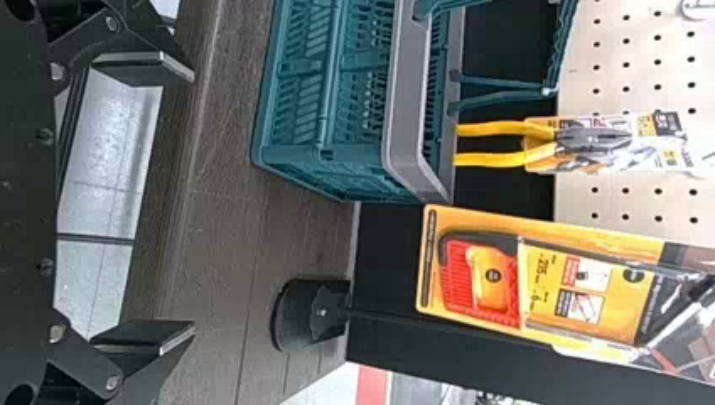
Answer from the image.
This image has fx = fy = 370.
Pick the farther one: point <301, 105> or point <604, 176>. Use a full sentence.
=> For point <301, 105> versus point <604, 176>, the deeper object is point <604, 176>.
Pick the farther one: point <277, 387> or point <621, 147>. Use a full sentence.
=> For point <277, 387> versus point <621, 147>, the deeper object is point <277, 387>.
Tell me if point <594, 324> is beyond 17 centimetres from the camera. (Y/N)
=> Y.
